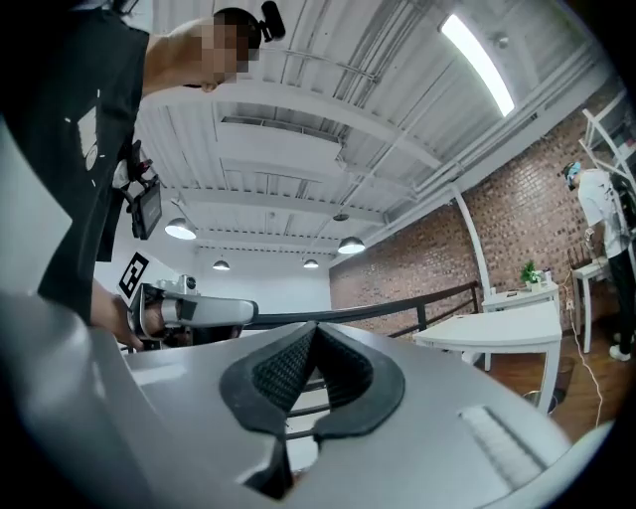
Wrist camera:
Looking at this photo, what's the depth of the spot at pixel x=387, y=294?
[A] 3.34 m
[B] 5.64 m
[C] 9.54 m
=> [A] 3.34 m
Say the depth of the spot at pixel x=305, y=144.
[A] 1.07 m
[B] 1.53 m
=> [B] 1.53 m
Depth to the spot at pixel x=394, y=137, please.
[A] 3.07 m
[B] 1.43 m
[C] 6.58 m
=> [B] 1.43 m
For this image, determine the depth of the spot at pixel x=329, y=186.
[A] 0.73 m
[B] 1.38 m
[C] 2.62 m
[D] 4.95 m
=> [C] 2.62 m
Depth of the spot at pixel x=364, y=283 from the viewer?
[A] 1.91 m
[B] 4.19 m
[C] 0.87 m
=> [B] 4.19 m
Give the depth of the spot at pixel x=344, y=138 relative to the camera.
[A] 2.53 m
[B] 5.47 m
[C] 1.72 m
[D] 3.72 m
=> [C] 1.72 m
